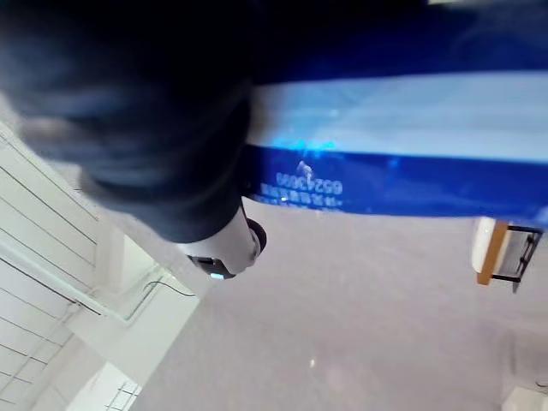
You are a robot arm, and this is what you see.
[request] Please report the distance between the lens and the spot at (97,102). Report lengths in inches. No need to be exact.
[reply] 2 inches
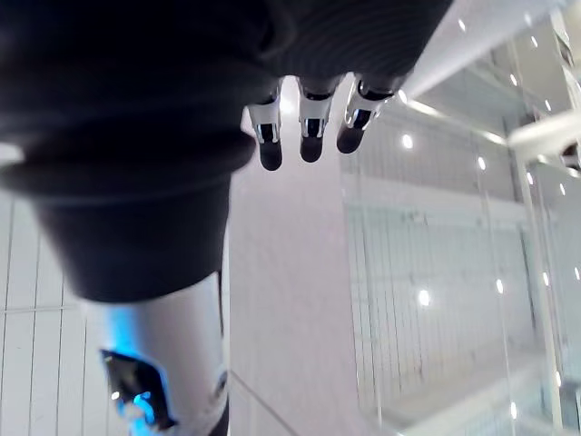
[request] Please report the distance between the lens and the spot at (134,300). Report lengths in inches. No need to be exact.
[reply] 3 inches
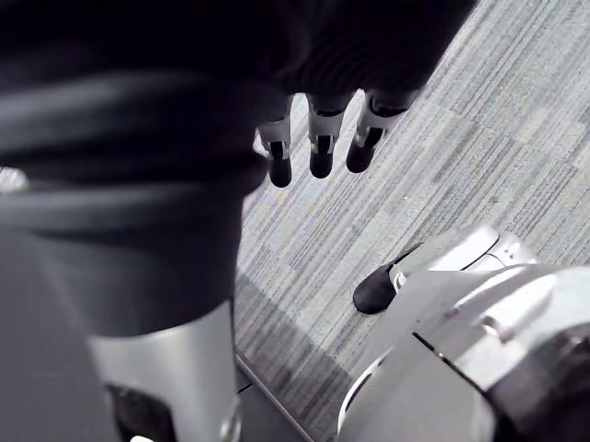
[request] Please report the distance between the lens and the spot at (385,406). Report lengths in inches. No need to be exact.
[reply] 4 inches
